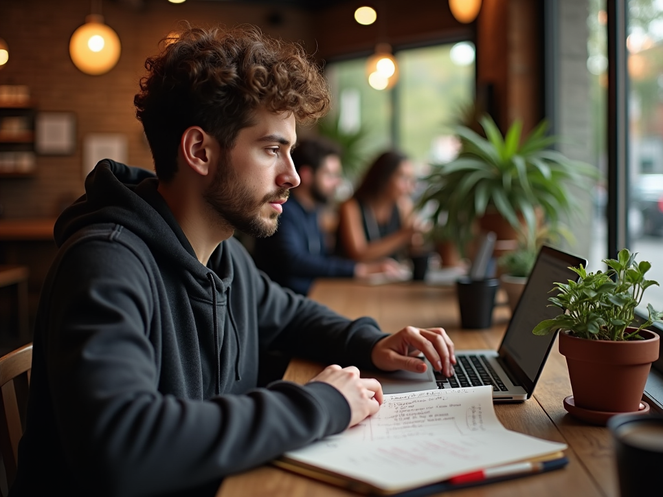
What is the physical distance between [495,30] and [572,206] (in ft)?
7.84

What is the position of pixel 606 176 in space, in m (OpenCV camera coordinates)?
(1.00, -0.26, 2.36)

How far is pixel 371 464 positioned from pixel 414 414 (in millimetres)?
217

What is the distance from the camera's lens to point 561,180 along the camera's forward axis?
264 cm

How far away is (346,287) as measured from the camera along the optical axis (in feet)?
9.46

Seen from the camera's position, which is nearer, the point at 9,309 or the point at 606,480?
the point at 606,480

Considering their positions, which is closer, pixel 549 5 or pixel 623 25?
pixel 623 25

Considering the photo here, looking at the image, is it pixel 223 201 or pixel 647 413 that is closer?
pixel 647 413

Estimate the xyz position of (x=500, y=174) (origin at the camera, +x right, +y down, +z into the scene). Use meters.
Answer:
(0.65, -0.29, 2.53)

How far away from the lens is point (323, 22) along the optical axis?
773 centimetres

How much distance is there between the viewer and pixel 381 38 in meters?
7.13

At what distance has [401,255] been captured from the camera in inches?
176

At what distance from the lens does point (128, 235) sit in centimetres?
116

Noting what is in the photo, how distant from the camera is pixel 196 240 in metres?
1.39

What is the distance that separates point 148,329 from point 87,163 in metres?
7.28

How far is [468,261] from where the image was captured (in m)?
3.10

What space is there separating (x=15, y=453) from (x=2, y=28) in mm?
7460

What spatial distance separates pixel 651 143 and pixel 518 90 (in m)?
1.80

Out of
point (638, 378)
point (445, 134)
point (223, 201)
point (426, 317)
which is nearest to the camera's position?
point (638, 378)

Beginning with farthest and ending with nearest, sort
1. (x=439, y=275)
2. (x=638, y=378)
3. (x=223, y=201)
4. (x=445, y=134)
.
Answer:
(x=445, y=134) > (x=439, y=275) > (x=223, y=201) > (x=638, y=378)

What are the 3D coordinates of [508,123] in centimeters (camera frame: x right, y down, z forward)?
(109, -77, 400)

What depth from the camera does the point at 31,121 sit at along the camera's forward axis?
760 cm

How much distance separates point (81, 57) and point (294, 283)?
8.69 feet
